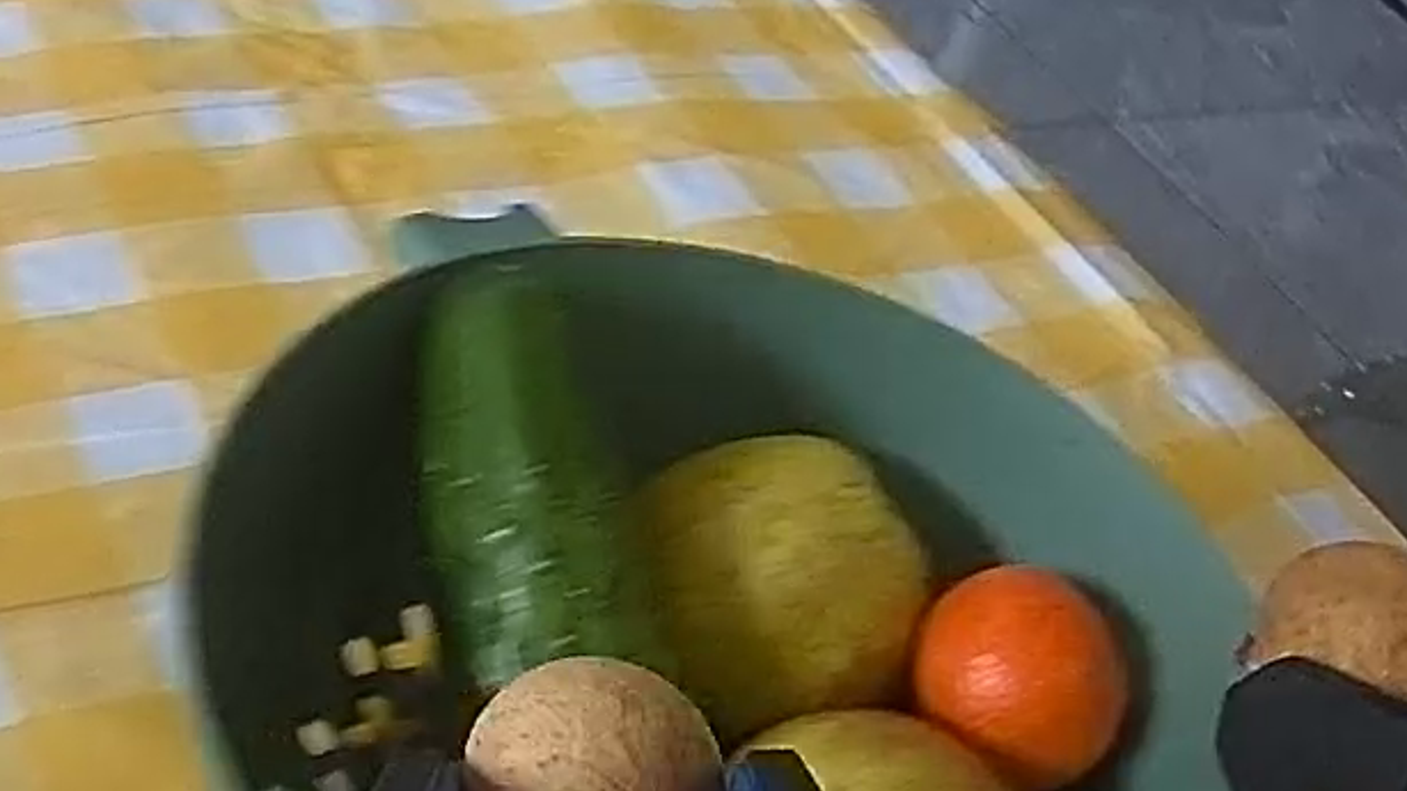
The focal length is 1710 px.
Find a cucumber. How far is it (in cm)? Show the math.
Position in the image: (521, 496)
Endpoints: (421, 500), (611, 458)
Size in pixels = √((611 - 421)² + (500 - 458)²) = 195 px
Real size ≈ 3.4 cm
Depth = focal length · real size / size in pixels = 1710 · 3.4 / 195 = 29.8 cm
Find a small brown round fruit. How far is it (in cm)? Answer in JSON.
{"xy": [585, 764], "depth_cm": 14.5}
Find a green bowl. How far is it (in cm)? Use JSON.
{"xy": [700, 351], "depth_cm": 34.7}
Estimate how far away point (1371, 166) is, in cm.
168.5
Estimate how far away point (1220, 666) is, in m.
0.312
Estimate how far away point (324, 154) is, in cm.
47.2
